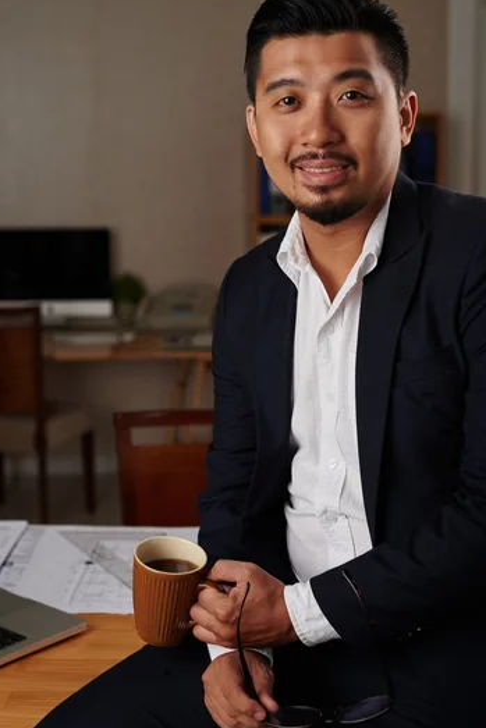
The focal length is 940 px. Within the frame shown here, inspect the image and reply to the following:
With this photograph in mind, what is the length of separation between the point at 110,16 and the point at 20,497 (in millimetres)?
2586

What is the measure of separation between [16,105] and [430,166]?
2.25m

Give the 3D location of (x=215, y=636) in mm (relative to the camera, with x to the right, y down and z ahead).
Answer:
(-37, 359, 1247)

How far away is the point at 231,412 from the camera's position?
1521 millimetres

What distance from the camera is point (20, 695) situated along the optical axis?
46.8 inches

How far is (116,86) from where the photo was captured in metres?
5.05

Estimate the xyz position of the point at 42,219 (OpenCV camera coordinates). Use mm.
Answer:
(-1095, -791, 5147)

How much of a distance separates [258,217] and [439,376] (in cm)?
384

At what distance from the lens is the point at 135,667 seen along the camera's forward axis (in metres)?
1.28

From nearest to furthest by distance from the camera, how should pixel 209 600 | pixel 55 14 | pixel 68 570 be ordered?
pixel 209 600 → pixel 68 570 → pixel 55 14

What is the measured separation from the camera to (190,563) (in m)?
1.22

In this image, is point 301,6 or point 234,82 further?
point 234,82

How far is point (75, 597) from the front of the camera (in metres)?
1.43

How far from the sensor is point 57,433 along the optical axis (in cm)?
427

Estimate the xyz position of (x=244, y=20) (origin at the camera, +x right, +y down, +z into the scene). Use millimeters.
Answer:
(7, -1846, 5022)

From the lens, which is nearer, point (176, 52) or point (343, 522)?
point (343, 522)

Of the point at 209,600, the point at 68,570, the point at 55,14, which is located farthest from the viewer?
the point at 55,14

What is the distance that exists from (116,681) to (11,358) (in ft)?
9.57

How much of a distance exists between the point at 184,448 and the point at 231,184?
11.2 ft

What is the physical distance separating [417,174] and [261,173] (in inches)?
32.8

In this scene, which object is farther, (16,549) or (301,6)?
(16,549)

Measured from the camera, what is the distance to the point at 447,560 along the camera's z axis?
3.94 feet

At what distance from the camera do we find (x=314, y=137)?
1.28 meters
